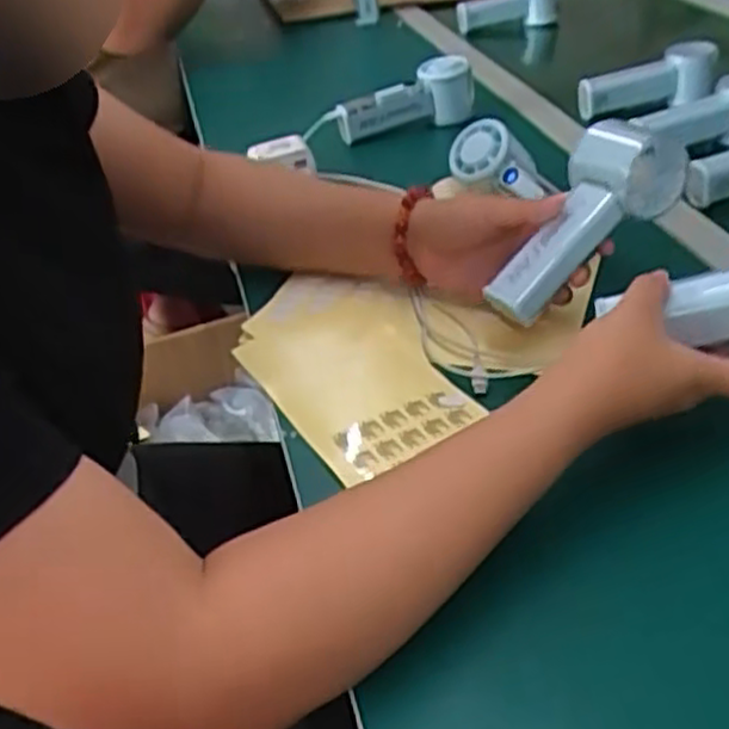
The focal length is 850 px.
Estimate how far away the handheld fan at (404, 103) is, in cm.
92.2
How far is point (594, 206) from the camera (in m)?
0.54
